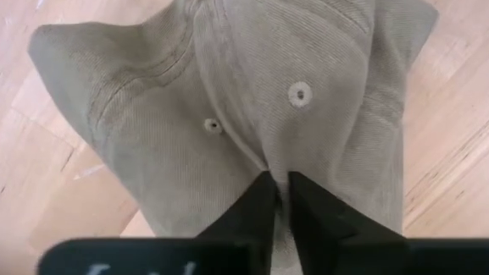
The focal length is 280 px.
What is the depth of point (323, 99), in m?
0.113
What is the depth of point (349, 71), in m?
0.114
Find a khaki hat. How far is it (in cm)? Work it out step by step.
Pixel: (231, 90)
Edge pixels: (60, 110), (402, 110)
Size in pixels = 402 − 60 = 342 px
Actual size ≈ 15.5 cm
Distance = focal length × actual size / size in pixels = 280 × 15.5 / 342 = 12.7 cm
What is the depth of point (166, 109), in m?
0.116
